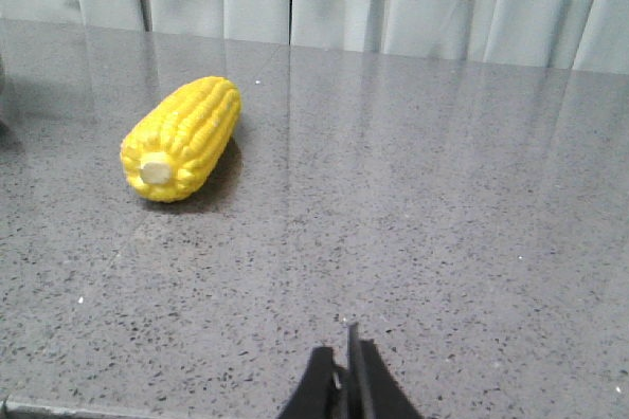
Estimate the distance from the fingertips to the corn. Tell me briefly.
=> 0.207 meters, roughly.
